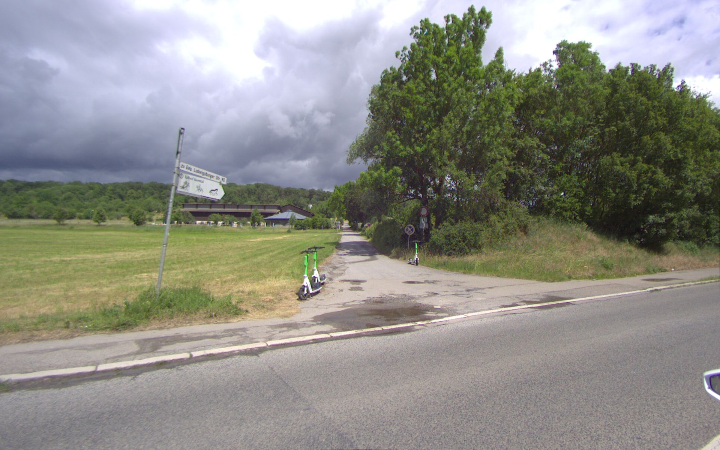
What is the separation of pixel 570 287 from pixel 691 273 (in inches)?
309

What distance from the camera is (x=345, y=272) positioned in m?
13.8

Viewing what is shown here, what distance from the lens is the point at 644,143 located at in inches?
724

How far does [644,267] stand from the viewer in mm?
15897

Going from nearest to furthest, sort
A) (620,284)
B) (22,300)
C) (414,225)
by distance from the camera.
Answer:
(22,300) → (620,284) → (414,225)

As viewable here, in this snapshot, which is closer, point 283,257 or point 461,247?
point 461,247

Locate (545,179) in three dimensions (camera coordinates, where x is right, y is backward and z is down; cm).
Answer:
(1015, -2047, -259)

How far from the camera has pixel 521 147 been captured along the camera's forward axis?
1943 centimetres

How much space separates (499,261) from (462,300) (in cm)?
686

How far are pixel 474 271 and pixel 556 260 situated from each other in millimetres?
3014

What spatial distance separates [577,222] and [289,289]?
16.8 meters

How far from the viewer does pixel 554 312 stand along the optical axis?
741 cm

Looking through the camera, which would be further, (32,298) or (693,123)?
(693,123)

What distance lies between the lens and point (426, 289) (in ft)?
33.7

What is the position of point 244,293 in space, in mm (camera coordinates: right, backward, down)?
(-2876, -8970, 1523)

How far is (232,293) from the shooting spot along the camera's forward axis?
869 centimetres

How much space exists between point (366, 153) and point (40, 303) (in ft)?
85.6

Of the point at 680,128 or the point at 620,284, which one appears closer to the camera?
the point at 620,284

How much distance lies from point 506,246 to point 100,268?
16546mm

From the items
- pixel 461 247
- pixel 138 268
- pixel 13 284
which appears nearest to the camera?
pixel 13 284

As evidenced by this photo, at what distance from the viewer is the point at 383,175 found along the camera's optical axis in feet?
73.6

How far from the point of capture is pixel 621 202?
20.4 m

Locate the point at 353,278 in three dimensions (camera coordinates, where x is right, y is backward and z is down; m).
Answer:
(-0.32, -12.11, 1.61)
